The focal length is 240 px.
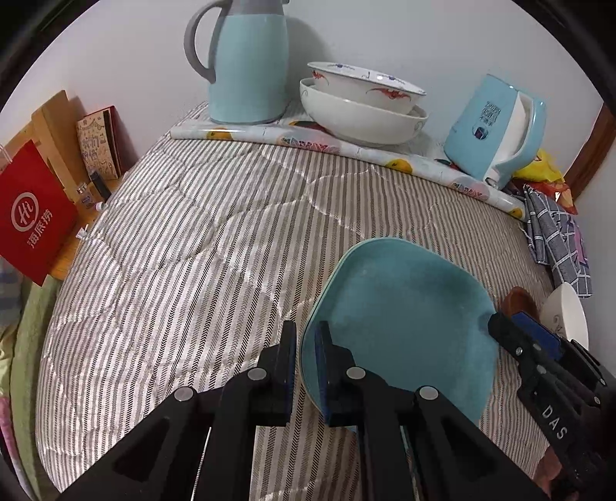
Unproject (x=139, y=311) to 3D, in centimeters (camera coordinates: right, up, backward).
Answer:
(-13.8, -3.6, -16.0)

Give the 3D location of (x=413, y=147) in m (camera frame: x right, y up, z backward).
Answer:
(0.188, 0.209, -0.340)

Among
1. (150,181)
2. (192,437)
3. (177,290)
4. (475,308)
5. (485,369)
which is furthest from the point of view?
(150,181)

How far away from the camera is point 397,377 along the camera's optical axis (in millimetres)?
135

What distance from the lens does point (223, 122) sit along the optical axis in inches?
11.72

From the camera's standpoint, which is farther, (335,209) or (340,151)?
(340,151)

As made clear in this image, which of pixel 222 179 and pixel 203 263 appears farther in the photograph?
pixel 222 179

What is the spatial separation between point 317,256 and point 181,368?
0.14 meters

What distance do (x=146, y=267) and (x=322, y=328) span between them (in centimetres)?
17.3

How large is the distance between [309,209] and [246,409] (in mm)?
200

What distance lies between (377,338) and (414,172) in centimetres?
24.2

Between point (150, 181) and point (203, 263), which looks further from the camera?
point (150, 181)

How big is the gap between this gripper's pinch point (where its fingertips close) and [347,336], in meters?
0.03

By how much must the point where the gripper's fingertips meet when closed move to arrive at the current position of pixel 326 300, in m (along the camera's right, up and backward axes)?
(0.014, 0.014, -0.016)

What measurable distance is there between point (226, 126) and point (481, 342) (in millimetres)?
370

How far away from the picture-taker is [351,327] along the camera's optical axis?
5.74 inches

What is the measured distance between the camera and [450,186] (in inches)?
11.08

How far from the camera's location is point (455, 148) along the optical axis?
31.2 cm

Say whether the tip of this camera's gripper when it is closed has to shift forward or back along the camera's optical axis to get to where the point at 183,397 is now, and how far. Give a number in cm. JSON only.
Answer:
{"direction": "back", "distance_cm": 6.7}

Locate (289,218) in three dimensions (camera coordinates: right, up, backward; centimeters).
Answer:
(-1.5, 4.7, -22.4)

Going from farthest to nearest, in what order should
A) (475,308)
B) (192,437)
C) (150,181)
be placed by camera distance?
(150,181)
(475,308)
(192,437)

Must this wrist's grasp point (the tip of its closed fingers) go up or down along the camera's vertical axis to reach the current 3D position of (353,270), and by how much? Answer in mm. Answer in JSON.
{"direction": "up", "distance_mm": 33}

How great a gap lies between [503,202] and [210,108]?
49.9 centimetres

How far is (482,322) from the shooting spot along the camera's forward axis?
0.451 ft

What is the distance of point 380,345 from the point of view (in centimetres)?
14.3

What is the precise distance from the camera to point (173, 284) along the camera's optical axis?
177 mm

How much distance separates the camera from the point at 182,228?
0.21 m
